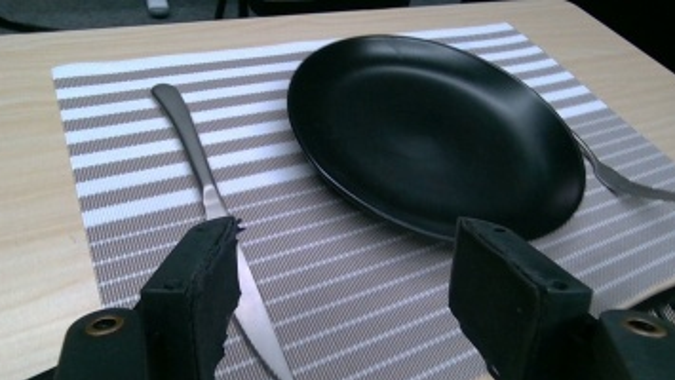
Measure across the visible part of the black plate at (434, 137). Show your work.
True size ≈ 20.4 cm
Edge pixels: (294, 79), (578, 201)
Size in pixels = √((578 - 294)² + (201 - 79)²) = 309 px
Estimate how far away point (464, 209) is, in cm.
26.5
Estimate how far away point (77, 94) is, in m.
0.283
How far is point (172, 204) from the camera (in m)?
0.241
